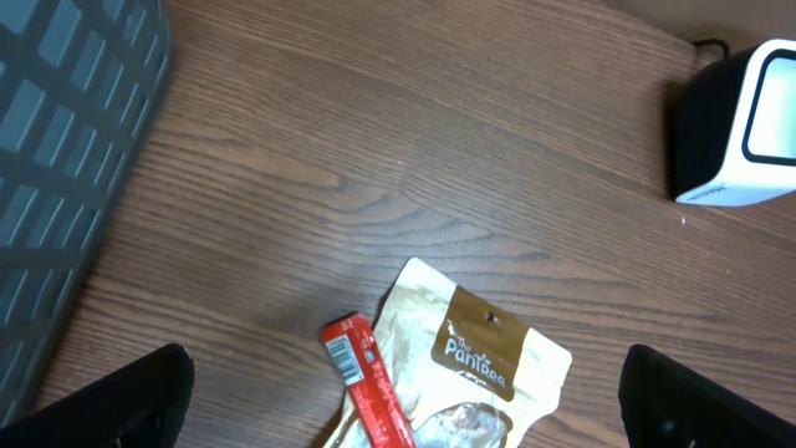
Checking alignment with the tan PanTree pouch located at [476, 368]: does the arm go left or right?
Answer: right
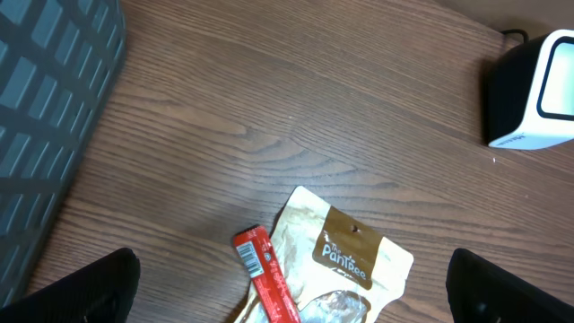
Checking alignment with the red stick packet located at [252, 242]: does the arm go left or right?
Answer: left
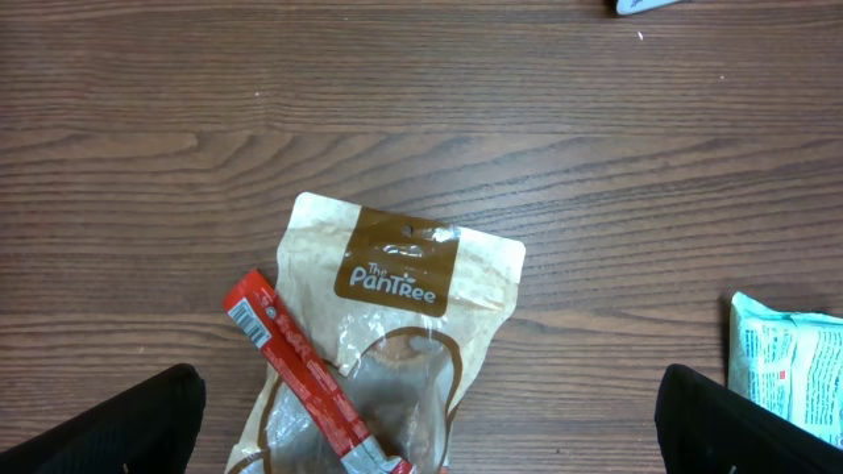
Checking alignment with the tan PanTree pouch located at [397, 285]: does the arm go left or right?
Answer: left
